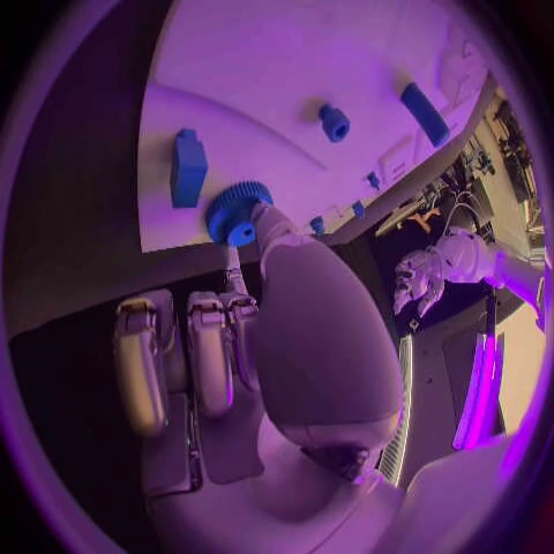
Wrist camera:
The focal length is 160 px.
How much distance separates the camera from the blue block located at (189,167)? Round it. 5 cm.
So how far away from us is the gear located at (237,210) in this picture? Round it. 12 cm.
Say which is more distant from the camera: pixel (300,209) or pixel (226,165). Pixel (300,209).
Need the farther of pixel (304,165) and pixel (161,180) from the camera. Pixel (304,165).
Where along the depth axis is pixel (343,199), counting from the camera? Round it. 22 cm.
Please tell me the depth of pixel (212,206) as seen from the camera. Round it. 11 cm.
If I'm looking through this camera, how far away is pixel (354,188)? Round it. 20 cm.
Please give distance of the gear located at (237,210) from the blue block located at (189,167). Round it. 7 cm.
